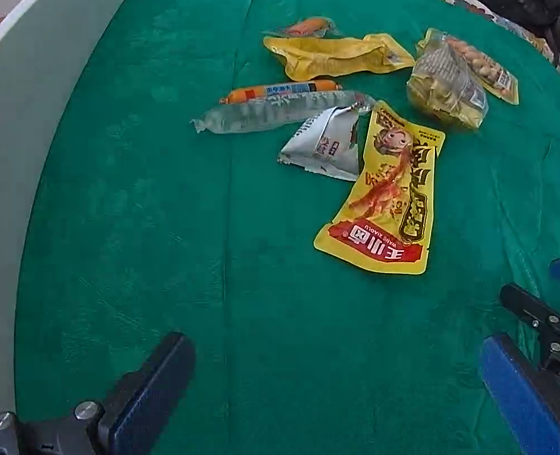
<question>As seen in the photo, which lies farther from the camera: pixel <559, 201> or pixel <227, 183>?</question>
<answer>pixel <559, 201></answer>
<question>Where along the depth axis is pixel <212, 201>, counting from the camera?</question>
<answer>20 cm</answer>
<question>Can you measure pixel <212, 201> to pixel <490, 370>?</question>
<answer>17 cm</answer>
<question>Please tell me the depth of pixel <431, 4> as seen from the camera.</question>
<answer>49 cm</answer>
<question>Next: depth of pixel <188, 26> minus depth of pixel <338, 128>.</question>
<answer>9 cm</answer>
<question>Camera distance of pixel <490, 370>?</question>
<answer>9 cm</answer>
